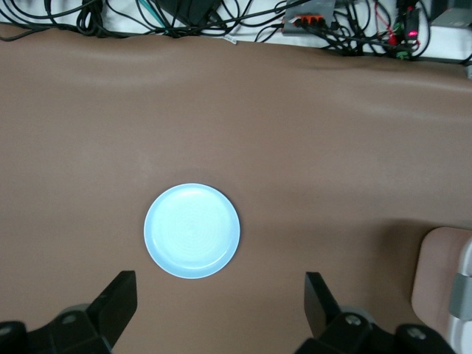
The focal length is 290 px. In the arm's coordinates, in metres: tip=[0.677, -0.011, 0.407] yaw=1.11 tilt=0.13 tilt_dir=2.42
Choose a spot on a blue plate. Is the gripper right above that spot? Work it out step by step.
Blue plate: pixel (192, 230)
Spot straight below the gripper: (227, 219)
Offset right in the picture ≈ -0.069 m
Offset up in the picture ≈ -0.022 m
Picture right, in the arm's axes = (cos(yaw), sin(yaw)) = (cos(1.11), sin(1.11)) = (0.445, 0.896)
Picture up, in the arm's axes = (-sin(yaw), cos(yaw)) = (-0.896, 0.445)
Move = offset right · picture right + offset up · picture up = -0.069 · (0.445, 0.896) + (-0.022) · (-0.896, 0.445) = (-0.011, -0.072) m
Goal = tip + move = (0.677, -0.011) + (-0.011, -0.072) = (0.666, -0.083) m
Distance to move = √((-0.011)² + (-0.072)²) = 0.073 m
Lined up (within 0.02 m)? 0.073 ≥ 0.02, so no
